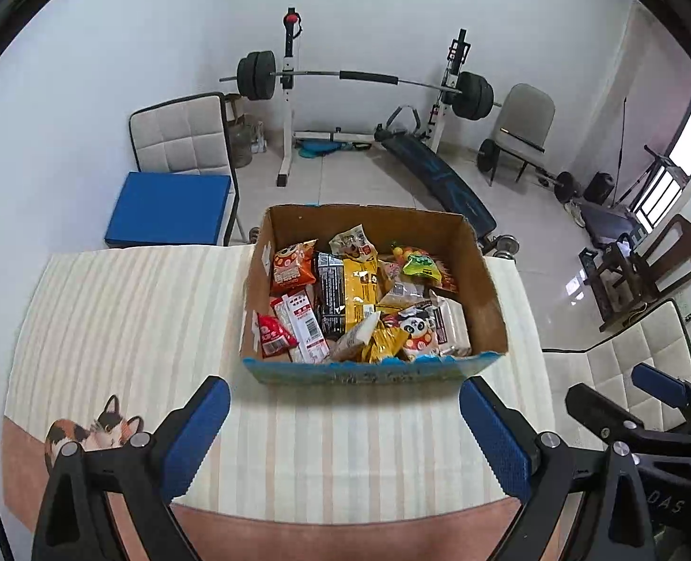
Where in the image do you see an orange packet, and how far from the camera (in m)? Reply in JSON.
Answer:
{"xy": [292, 267], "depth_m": 0.394}

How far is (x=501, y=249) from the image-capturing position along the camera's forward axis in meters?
1.459

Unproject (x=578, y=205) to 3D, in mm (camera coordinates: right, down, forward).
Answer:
(2053, -695, 1920)

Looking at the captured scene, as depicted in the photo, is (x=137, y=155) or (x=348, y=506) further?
(x=137, y=155)

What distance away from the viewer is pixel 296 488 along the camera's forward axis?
0.918 feet

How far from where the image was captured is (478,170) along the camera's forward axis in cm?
203.4

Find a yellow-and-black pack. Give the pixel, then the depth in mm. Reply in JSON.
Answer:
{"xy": [358, 288], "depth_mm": 404}

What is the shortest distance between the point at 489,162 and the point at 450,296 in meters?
1.937

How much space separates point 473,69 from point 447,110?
42.3cm

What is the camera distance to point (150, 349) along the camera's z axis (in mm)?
357

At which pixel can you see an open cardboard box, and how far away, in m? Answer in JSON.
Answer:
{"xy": [488, 285], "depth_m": 0.354}

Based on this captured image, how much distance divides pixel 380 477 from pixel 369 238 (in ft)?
1.107

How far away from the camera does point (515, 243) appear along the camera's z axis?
1432 millimetres

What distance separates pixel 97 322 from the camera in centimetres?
36.4

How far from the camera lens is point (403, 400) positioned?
1.162 feet

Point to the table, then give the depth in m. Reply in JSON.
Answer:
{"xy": [128, 323], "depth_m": 0.373}

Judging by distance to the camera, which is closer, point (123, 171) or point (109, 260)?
point (109, 260)

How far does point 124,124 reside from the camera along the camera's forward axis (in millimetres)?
736

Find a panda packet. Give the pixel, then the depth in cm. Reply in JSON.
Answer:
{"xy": [415, 330], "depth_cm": 36.4}

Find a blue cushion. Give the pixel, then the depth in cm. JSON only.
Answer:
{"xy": [169, 207], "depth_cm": 87.4}

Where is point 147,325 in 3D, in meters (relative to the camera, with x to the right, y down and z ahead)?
(-0.308, 0.066, 0.378)

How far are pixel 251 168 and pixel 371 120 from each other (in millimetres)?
926

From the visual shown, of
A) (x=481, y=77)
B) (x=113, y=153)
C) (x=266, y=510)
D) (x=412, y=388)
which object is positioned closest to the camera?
(x=266, y=510)
